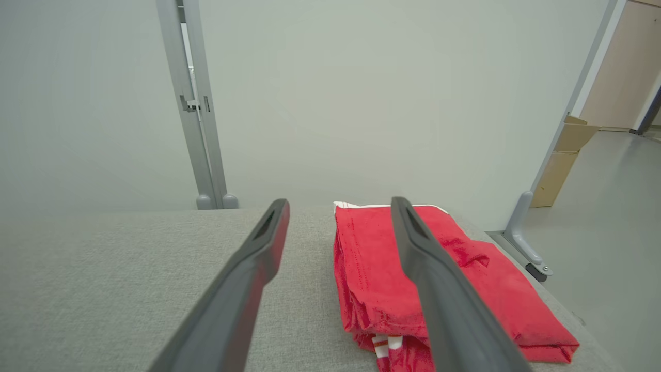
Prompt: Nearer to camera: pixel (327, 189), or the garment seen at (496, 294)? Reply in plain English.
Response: Going with the garment seen at (496, 294).

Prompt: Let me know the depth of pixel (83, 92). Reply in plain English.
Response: 55.7cm.

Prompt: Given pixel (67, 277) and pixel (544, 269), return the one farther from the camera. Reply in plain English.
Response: Pixel (544, 269) is farther.

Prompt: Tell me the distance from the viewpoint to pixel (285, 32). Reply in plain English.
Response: About 55.2cm.

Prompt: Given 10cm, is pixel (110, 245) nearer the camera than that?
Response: no

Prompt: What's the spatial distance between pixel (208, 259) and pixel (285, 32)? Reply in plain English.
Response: Approximately 49.1cm.

